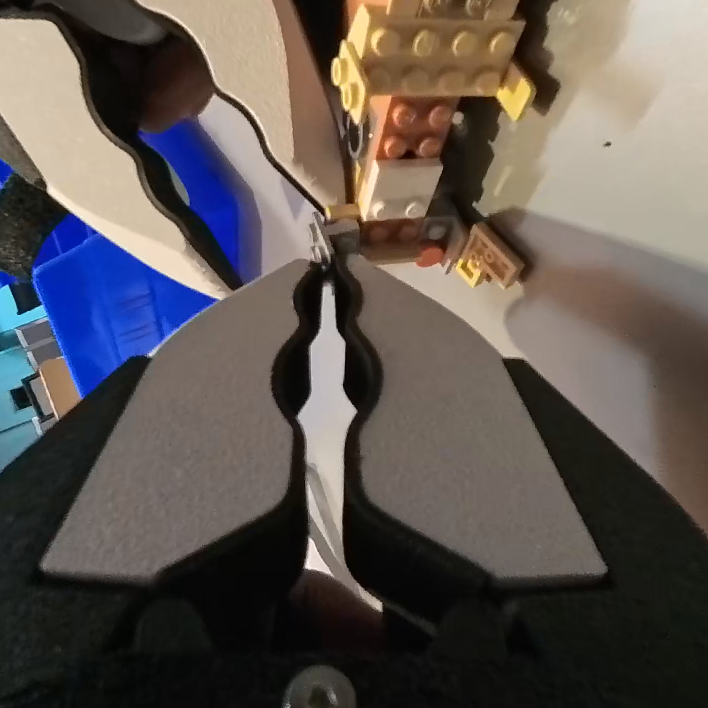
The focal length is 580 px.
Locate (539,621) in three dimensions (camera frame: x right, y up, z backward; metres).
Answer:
(0.019, -0.027, -0.062)

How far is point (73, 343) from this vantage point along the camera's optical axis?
0.282m

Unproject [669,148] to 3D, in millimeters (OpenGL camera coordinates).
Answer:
(54, 36, -100)

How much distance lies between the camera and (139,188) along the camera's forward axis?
14.0cm

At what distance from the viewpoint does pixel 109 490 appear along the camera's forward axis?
7.3 centimetres

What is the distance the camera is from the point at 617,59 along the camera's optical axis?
0.330 ft

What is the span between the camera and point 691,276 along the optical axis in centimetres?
10.6

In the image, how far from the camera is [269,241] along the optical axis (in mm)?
274

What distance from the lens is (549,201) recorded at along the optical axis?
12.6 cm

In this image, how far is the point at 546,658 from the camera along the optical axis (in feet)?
0.194

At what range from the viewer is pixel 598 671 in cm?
5.8
